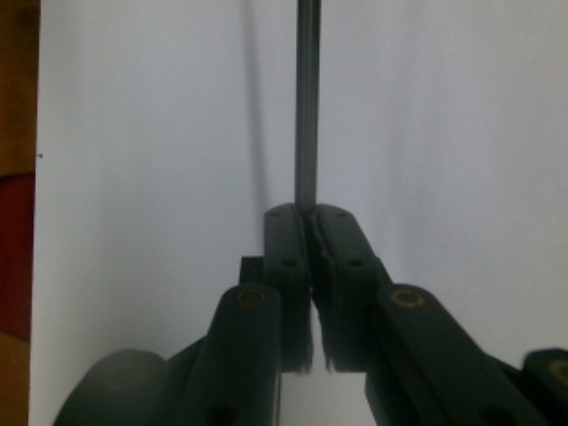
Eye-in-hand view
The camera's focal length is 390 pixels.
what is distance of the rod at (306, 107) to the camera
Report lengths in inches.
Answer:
around 3.9 in
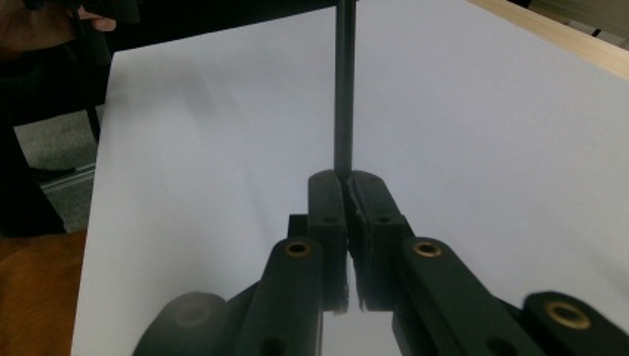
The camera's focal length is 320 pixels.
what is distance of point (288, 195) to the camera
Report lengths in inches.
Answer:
around 9.9 in
